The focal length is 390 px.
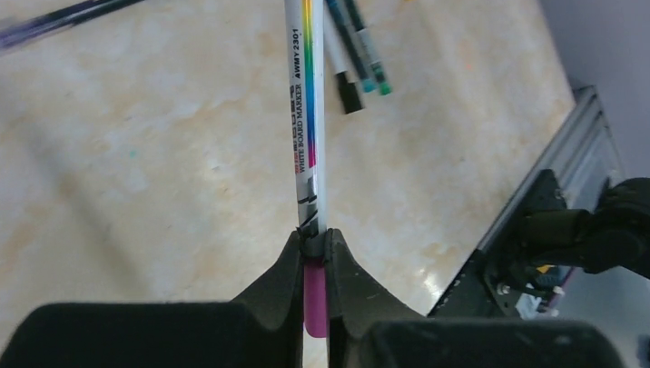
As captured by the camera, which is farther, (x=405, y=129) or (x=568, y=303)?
(x=568, y=303)

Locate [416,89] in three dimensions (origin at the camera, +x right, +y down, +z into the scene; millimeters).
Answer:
(88, -91, 380)

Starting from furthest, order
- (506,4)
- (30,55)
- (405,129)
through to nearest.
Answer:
(506,4), (405,129), (30,55)

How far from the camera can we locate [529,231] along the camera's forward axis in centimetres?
43.8

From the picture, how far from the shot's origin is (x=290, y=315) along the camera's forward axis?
7.5cm

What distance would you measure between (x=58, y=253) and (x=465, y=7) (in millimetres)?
446

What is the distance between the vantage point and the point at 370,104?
1.131 feet

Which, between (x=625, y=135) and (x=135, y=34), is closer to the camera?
(x=135, y=34)

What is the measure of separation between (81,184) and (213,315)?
0.717ft

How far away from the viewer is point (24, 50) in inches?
7.99

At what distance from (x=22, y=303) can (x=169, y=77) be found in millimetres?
149

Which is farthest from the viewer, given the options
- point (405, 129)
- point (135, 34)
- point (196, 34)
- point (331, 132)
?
point (405, 129)

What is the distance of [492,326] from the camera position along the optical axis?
3.4 centimetres

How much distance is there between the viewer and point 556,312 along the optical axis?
0.495 metres

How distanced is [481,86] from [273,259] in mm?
316

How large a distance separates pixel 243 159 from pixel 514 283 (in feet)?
1.095

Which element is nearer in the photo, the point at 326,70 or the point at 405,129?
the point at 326,70

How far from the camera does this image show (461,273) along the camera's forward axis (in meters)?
0.402

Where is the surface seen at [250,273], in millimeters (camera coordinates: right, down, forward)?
(-52, 62, 268)

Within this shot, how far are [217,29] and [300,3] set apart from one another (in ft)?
0.621

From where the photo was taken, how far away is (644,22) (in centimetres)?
53.2

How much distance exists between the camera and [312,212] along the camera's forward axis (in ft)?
0.410

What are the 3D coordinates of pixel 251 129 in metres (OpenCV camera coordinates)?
(-0.052, -0.038, 0.276)
